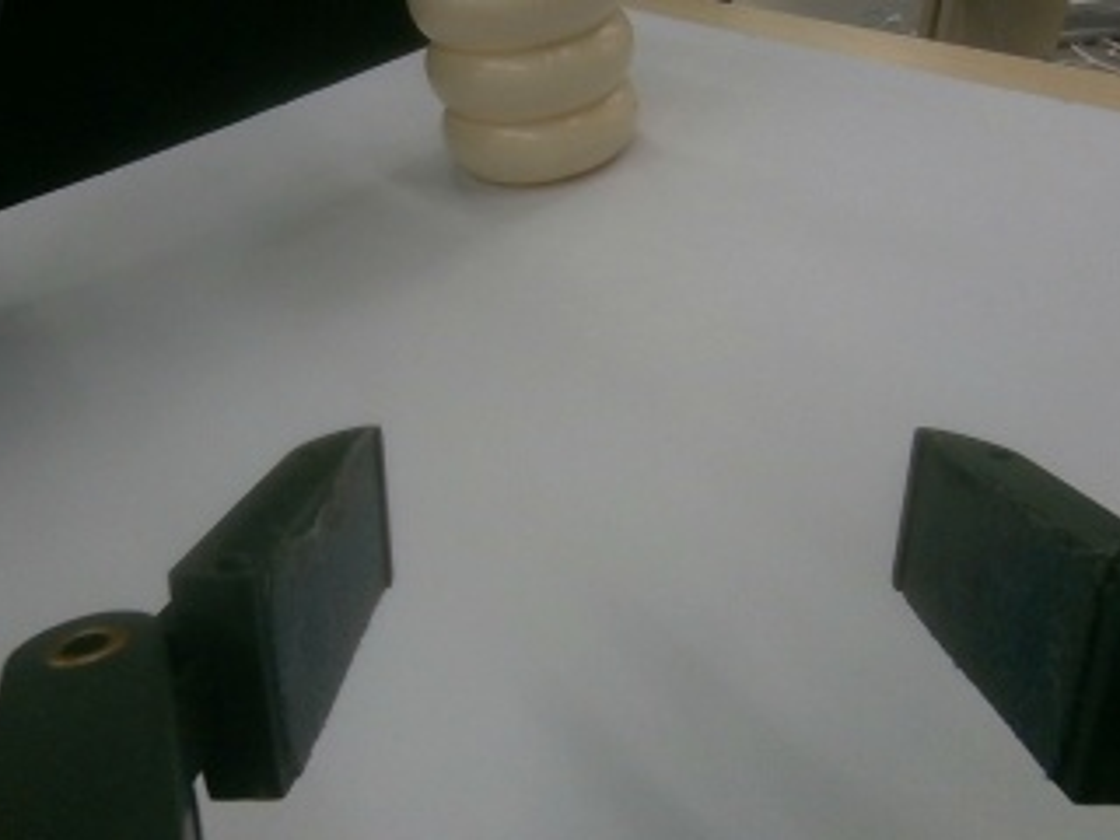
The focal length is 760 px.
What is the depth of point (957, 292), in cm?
28.1
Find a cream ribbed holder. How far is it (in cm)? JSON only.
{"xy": [526, 57], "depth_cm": 33.9}
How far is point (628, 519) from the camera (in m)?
0.227
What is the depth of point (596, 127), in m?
0.367
